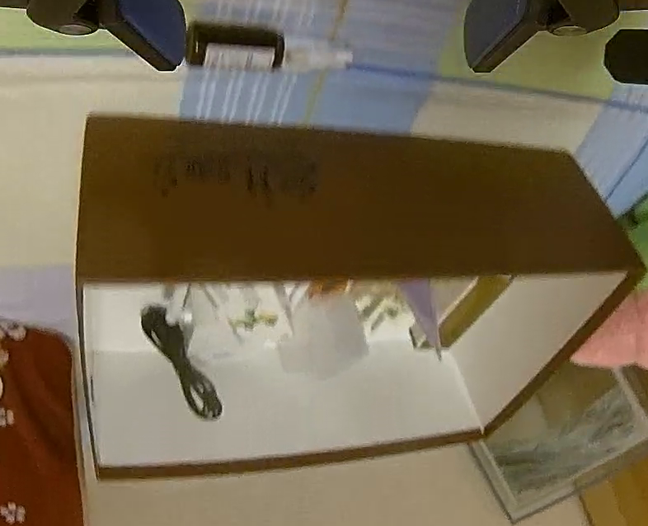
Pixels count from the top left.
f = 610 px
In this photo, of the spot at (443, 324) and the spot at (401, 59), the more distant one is the spot at (443, 324).
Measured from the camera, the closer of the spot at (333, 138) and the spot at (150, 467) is the spot at (333, 138).
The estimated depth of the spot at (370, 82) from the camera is 34.7 cm.
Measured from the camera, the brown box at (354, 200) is 32.5 cm away.
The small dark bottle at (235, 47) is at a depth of 28.6 cm.
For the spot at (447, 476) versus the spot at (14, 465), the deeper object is the spot at (447, 476).
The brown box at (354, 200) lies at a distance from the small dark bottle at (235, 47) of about 10.1 cm.
